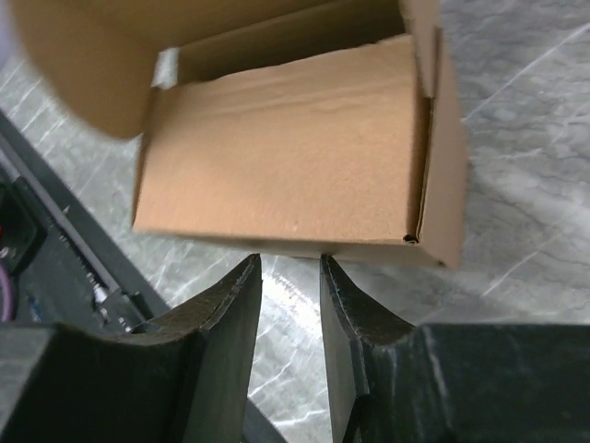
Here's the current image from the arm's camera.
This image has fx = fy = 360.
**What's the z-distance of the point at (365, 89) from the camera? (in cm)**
About 10.3 centimeters from the camera.

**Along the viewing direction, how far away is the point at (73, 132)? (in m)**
Depth: 0.386 meters.

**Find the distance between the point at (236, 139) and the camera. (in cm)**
12.3 centimeters from the camera.

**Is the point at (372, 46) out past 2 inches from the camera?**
yes

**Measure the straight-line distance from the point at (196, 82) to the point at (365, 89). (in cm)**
My estimate is 8.1 centimeters.

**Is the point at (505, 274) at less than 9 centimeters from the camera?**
no

